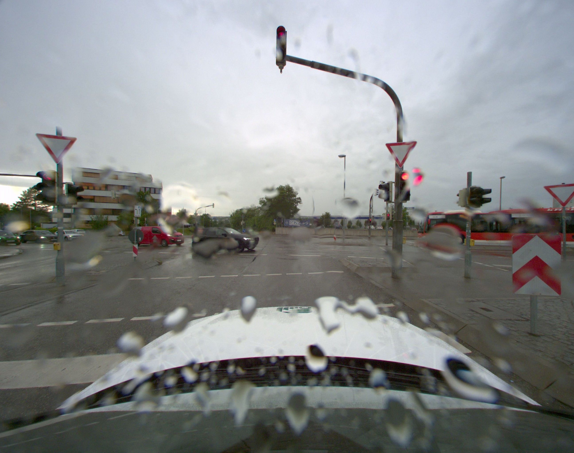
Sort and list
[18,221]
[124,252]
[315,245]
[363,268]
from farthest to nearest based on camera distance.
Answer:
[18,221]
[315,245]
[124,252]
[363,268]

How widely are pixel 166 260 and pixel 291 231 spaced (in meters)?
34.1

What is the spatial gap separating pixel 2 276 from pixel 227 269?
7.78 m

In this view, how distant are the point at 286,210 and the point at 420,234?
3221cm

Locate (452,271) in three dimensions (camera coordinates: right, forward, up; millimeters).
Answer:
(5625, 7503, -1598)

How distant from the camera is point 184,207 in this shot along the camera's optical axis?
128 ft

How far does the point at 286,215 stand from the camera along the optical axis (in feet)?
158

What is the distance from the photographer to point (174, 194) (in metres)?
37.7

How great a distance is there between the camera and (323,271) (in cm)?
718

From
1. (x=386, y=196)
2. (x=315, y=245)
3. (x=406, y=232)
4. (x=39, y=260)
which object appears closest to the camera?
(x=386, y=196)

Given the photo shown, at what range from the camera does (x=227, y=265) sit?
8797 millimetres

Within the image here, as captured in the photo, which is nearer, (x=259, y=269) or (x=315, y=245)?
(x=259, y=269)

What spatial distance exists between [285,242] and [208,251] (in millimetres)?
8325

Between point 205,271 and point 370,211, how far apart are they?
91.6 ft

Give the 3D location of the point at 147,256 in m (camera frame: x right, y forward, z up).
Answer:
(-6.07, 9.07, -1.29)

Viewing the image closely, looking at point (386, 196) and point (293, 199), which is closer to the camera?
point (386, 196)

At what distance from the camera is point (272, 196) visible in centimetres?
4945

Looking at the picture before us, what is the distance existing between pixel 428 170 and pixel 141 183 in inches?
2805

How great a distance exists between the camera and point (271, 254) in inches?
463

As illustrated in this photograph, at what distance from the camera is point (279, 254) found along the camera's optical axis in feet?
38.5

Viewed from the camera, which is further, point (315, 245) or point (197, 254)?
point (315, 245)

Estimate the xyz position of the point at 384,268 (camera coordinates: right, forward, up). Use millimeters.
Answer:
(3257, 7461, -1472)

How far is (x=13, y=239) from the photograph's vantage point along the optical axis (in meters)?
21.4
